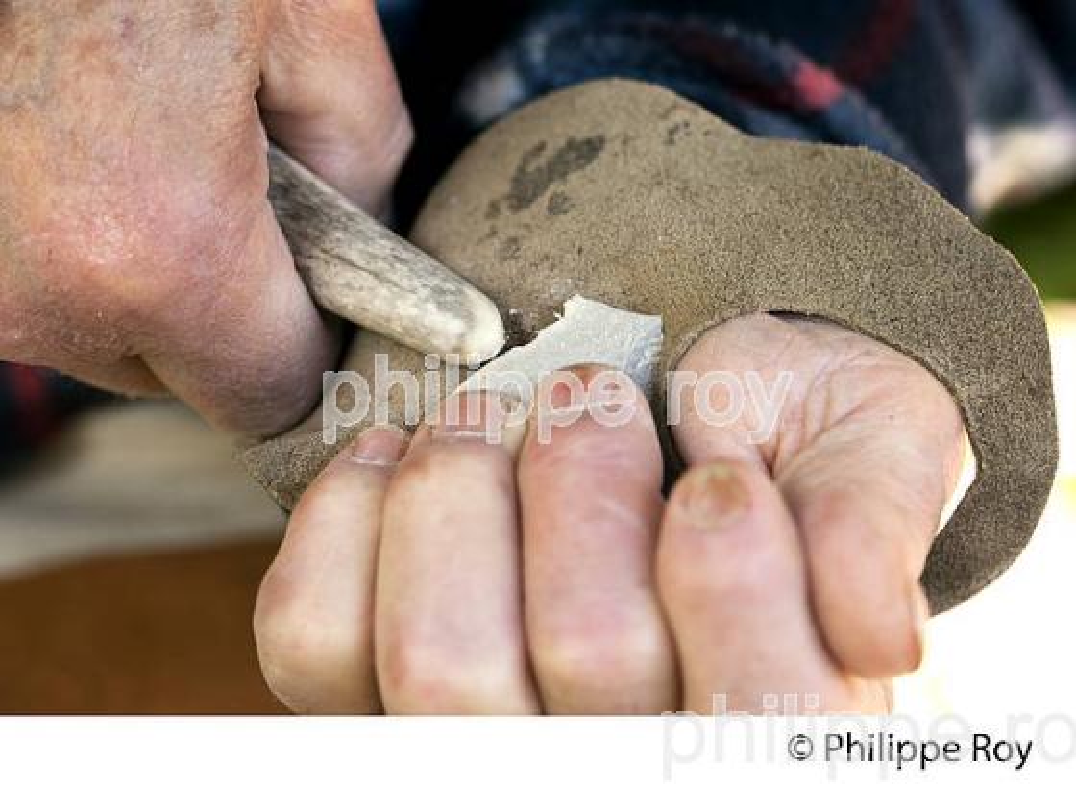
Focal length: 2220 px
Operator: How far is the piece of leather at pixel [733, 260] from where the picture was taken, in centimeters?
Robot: It's roughly 32.6 centimeters from the lens.
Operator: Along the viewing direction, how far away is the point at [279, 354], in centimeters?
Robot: 34.3 centimeters, roughly.
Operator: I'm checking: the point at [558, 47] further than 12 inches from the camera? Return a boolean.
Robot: True
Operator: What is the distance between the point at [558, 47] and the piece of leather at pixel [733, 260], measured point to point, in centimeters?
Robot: Straight line: 10.2 centimeters.
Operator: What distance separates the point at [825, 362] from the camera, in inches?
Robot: It's about 12.5 inches away.
